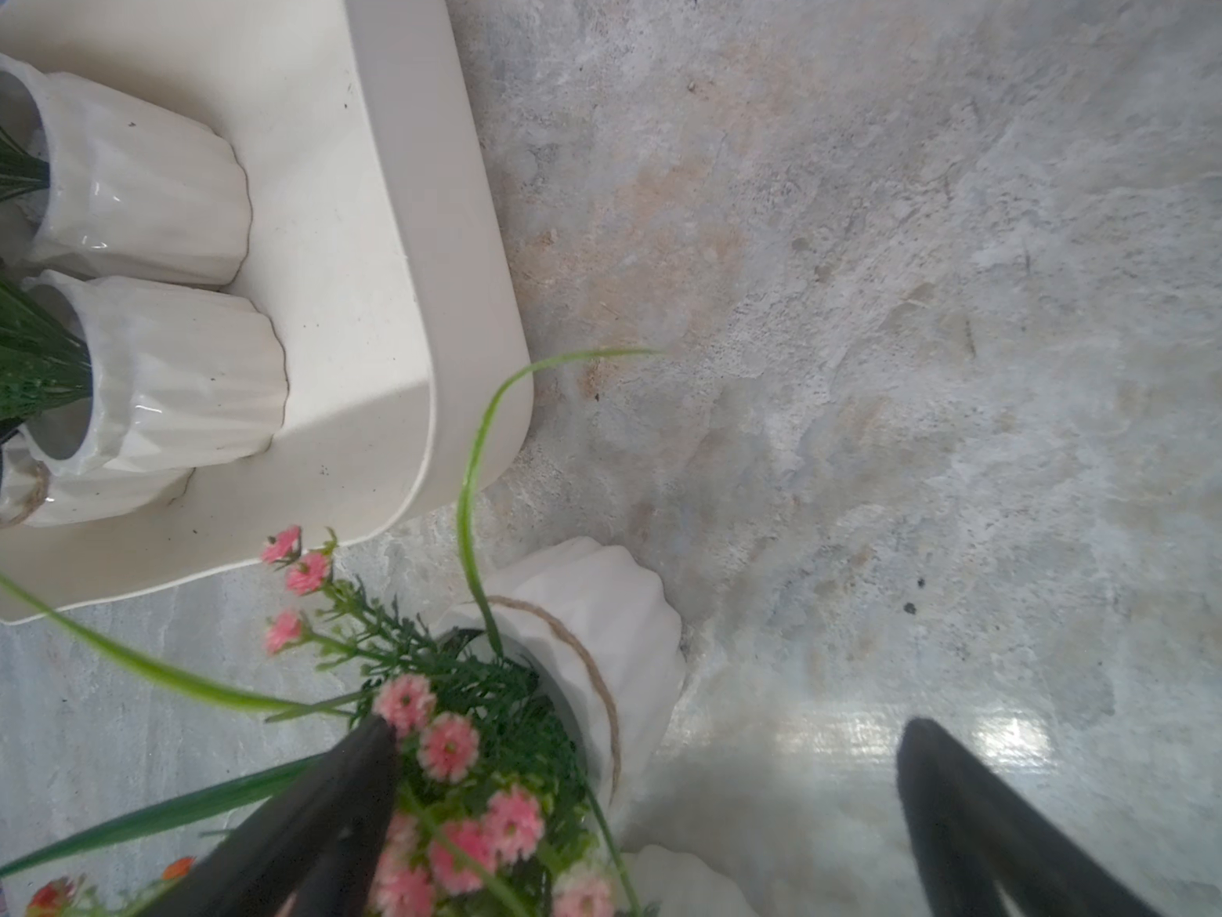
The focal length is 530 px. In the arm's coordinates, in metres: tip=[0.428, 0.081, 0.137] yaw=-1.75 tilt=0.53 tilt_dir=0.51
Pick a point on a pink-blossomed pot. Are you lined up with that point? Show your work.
Pink-blossomed pot: pixel (580, 605)
Where the gripper would land: (771, 560)
Error right in the image: about -0.056 m
Error up in the image: about -0.005 m
Image right, in the arm's axes = (cos(yaw), sin(yaw)) = (cos(-1.75), sin(-1.75)) = (-0.178, -0.984)
Image up, in the arm's axes = (-sin(yaw), cos(yaw)) = (0.984, -0.178)
Move = error right * image right + error up * image up = -0.056 * (-0.178, -0.984) + (-0.005) * (0.984, -0.178) = (0.005, 0.056) m
Goal = tip + move = (0.428, 0.081) + (0.005, 0.056) = (0.433, 0.137) m
Length of the move = sqrt(0.005^2 + 0.056^2) = 0.056 m
Lined up (within 0.02 m)? 0.056 >= 0.02, so no
